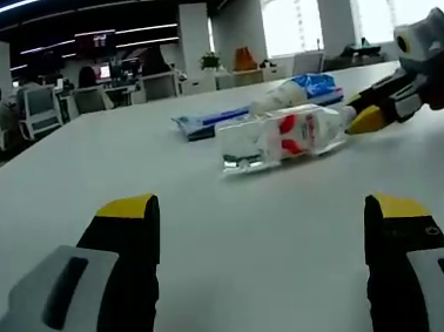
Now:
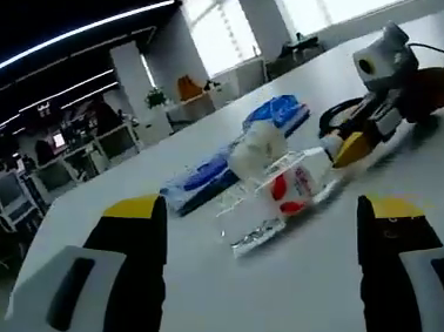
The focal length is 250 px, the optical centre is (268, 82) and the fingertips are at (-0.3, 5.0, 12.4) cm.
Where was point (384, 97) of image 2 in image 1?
[411, 80]
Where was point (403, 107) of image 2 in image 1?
[426, 95]
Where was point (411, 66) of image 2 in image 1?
out of view
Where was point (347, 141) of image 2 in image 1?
[363, 112]
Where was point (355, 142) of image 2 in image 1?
[370, 115]
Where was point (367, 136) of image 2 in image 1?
[383, 113]
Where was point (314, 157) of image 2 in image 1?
[328, 114]
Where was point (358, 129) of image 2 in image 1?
[377, 104]
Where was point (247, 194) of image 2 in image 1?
[257, 120]
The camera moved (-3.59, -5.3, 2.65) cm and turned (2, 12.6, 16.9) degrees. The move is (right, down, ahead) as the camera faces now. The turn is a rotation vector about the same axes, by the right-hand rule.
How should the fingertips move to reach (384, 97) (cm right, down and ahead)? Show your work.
Same point in image 1: (411, 80)
Lens distortion: too large to triangulate
Depth by eye ≈ 30.4 cm
Right of the camera ≈ 15.3 cm
Down from the camera ≈ 2.1 cm
Offset = (right, down, depth) - fingertips = (15.3, 2.1, 30.4) - (-0.3, 5.0, 12.4) = (15.6, -2.9, 18.0) cm
Would the fingertips close on that exact spot? no
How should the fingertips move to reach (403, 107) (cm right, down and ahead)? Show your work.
Same point in image 1: (426, 95)
Lens distortion: too large to triangulate
Depth by eye ≈ 27.5 cm
Right of the camera ≈ 16.7 cm
Down from the camera ≈ 3.1 cm
Offset = (right, down, depth) - fingertips = (16.7, 3.1, 27.5) - (-0.3, 5.0, 12.4) = (17.0, -1.9, 15.1) cm
Would the fingertips close on that exact spot? no
